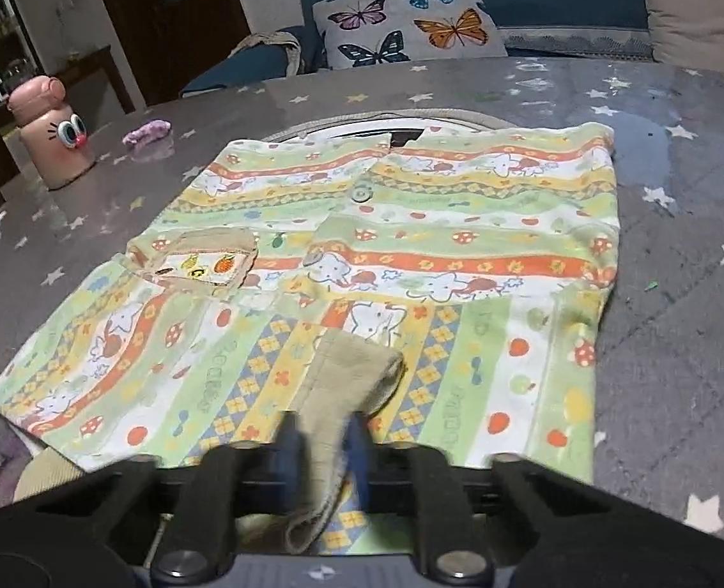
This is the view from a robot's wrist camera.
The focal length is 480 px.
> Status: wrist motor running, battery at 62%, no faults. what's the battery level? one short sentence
The battery is at 62%.
> Guess how far the butterfly-print cushion seen at column 411, row 18 is from the lens.
141.6 cm
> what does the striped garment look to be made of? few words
Soft printed fabric
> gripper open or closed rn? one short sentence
The gripper is slightly open, with a small gap between its fingers.
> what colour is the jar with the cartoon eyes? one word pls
Pink
> Which is farther out, the surface at column 154, row 25 or the star-printed table seen at column 705, row 226?
the surface at column 154, row 25
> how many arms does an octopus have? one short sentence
An octopus has eight arms.
